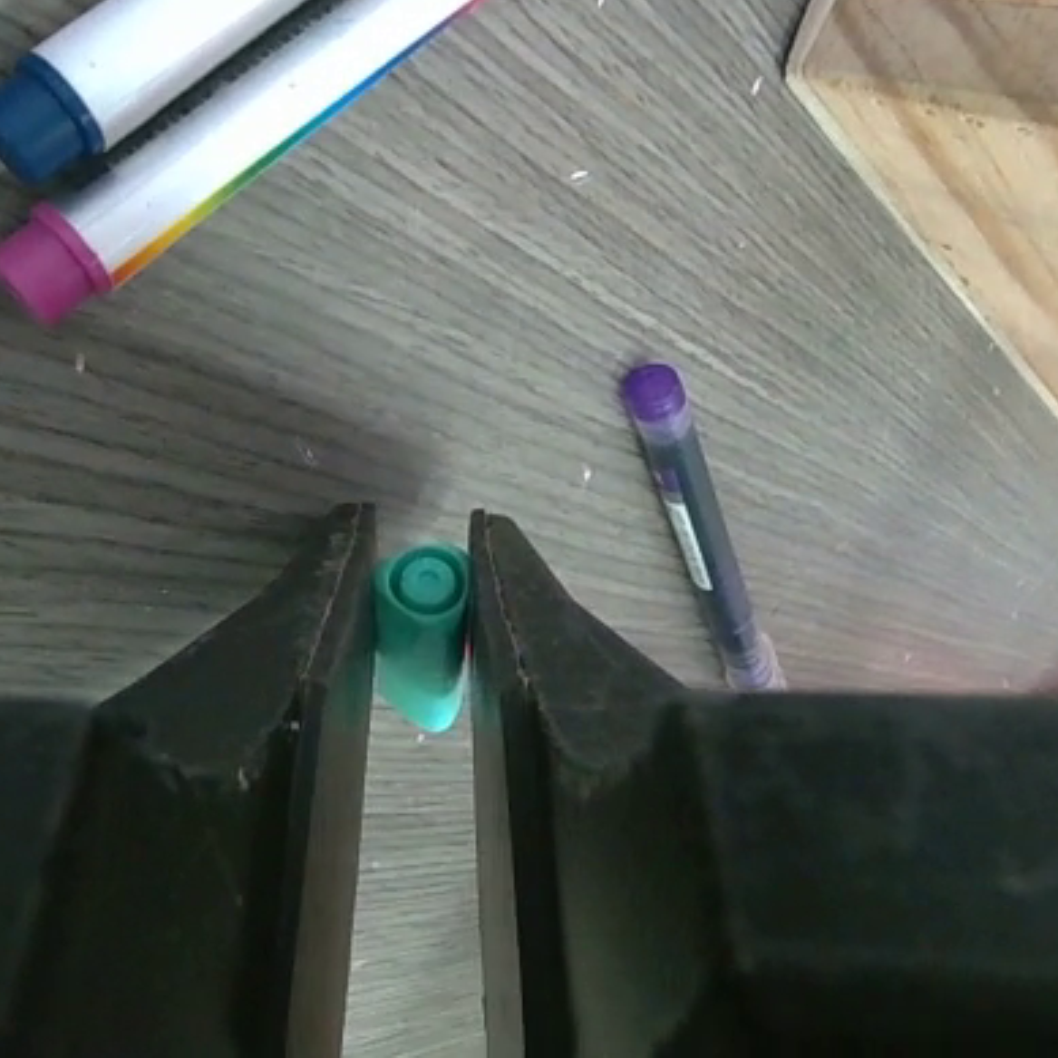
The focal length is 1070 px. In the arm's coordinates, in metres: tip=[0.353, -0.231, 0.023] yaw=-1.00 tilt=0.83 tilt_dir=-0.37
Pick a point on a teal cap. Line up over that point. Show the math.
Teal cap: pixel (420, 583)
Going straight down, the gripper lands at: (383, 511)
Offset right in the picture ≈ -0.010 m (measured parallel to the ground, though from here the point appears right of the landing spot)
Offset up in the picture ≈ 0.003 m
Picture right, in the arm's axes = (cos(yaw), sin(yaw)) = (cos(-1.00), sin(-1.00)) = (0.540, -0.841)
Picture up, in the arm's axes = (-sin(yaw), cos(yaw)) = (0.841, 0.540)
Move = offset right × picture right + offset up × picture up = -0.010 × (0.540, -0.841) + 0.003 × (0.841, 0.540) = (-0.003, 0.010) m
Target = tip + move = (0.353, -0.231) + (-0.003, 0.010) = (0.350, -0.221) m
Distance to move = √((-0.003)² + 0.010²) = 0.010 m
Already lined up (within 0.02 m)? 0.010 < 0.02, so yes
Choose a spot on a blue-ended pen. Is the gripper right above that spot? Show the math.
Blue-ended pen: pixel (656, 398)
Going straight down, the gripper lands at: (383, 511)
Offset right in the picture ≈ 0.052 m
Offset up in the picture ≈ 0.006 m
Picture right, in the arm's axes = (cos(yaw), sin(yaw)) = (cos(-1.00), sin(-1.00)) = (0.540, -0.841)
Picture up, in the arm's axes = (-sin(yaw), cos(yaw)) = (0.841, 0.540)
Move = offset right × picture right + offset up × picture up = 0.052 × (0.540, -0.841) + 0.006 × (0.841, 0.540) = (0.033, -0.040) m
Target = tip + move = (0.353, -0.231) + (0.033, -0.040) = (0.386, -0.271) m
Distance to move = √(0.033² + (-0.040)²) = 0.052 m
Lined up (within 0.02 m)? 0.052 ≥ 0.02, so no
